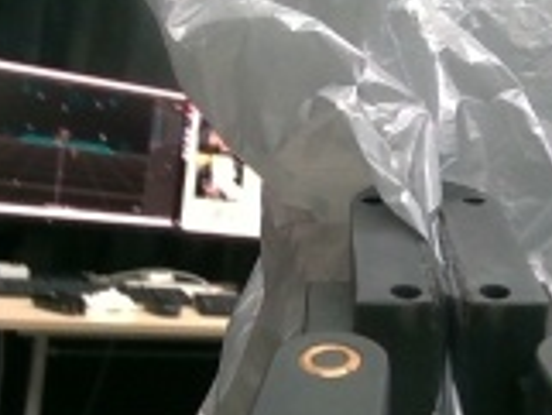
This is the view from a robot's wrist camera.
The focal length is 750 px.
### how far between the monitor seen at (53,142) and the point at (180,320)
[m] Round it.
0.5 m

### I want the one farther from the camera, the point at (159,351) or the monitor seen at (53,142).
the point at (159,351)

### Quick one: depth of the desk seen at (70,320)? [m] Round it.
1.4 m

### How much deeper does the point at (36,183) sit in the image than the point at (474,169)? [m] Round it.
1.6 m

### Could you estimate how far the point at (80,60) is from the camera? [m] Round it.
2.0 m

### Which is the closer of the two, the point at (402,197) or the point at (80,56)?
the point at (402,197)

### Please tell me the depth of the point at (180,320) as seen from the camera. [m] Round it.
1.6 m

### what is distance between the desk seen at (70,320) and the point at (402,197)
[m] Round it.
1.4 m

